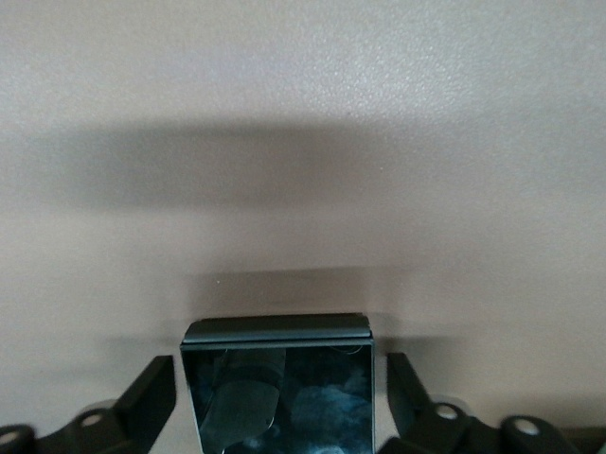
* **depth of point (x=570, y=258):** 5.3 in
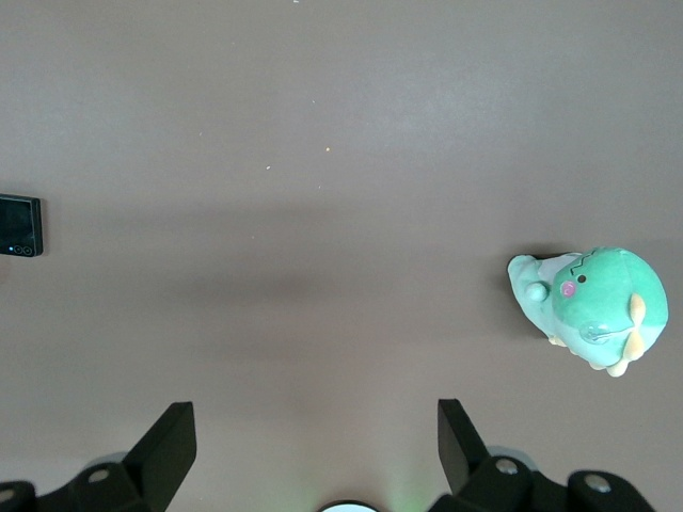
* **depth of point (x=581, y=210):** 21.4 in
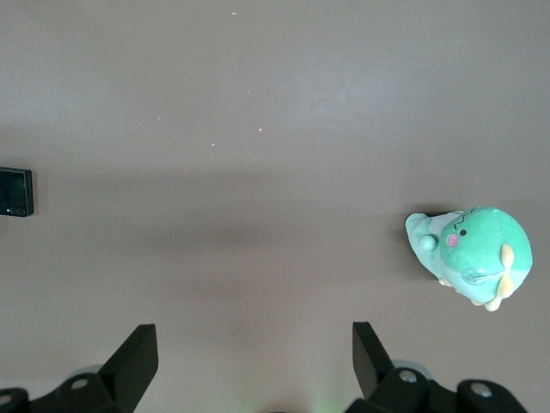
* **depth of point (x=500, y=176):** 21.4 in
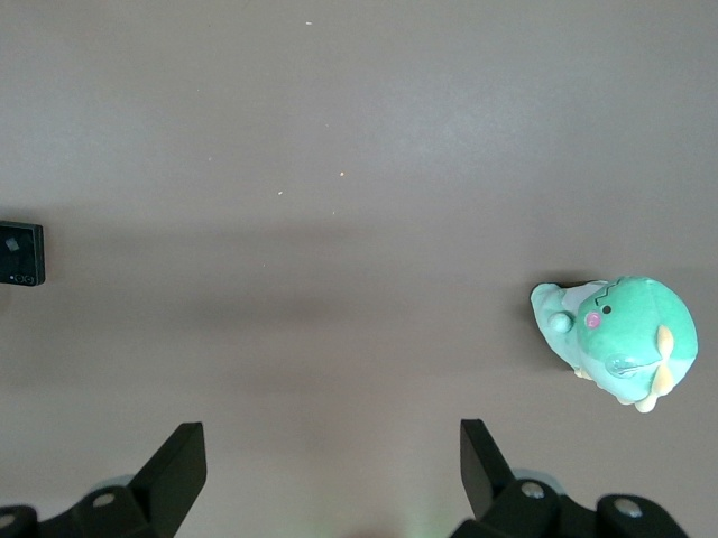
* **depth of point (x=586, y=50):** 19.7 in
